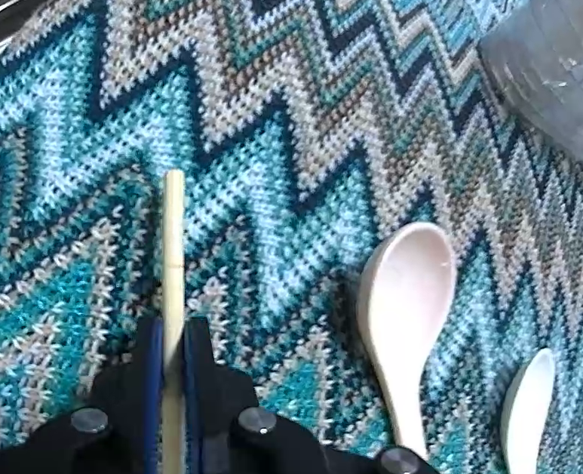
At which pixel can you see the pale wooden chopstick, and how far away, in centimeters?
[173, 272], 12.5 centimeters

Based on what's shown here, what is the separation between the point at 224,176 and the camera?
0.518 feet

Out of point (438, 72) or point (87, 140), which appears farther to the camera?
point (438, 72)

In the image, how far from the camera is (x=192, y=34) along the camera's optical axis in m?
0.17

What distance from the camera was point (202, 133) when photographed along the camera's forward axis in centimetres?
15.9

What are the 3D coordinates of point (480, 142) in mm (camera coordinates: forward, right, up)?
(246, 111, 51)

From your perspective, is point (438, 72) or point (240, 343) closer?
point (240, 343)

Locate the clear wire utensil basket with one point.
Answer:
(572, 62)

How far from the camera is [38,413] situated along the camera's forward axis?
0.11 metres

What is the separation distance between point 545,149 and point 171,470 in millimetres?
304

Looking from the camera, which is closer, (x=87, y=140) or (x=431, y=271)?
(x=87, y=140)

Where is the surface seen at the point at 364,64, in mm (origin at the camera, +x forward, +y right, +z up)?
(216, 39, 83)

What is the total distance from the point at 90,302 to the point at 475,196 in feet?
0.62

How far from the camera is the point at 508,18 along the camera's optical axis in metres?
0.26

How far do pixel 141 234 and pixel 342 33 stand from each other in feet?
0.48

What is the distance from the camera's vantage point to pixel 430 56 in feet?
0.82

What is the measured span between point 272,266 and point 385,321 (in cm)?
4.3

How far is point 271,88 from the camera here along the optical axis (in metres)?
0.18

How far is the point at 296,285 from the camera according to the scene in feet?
0.52
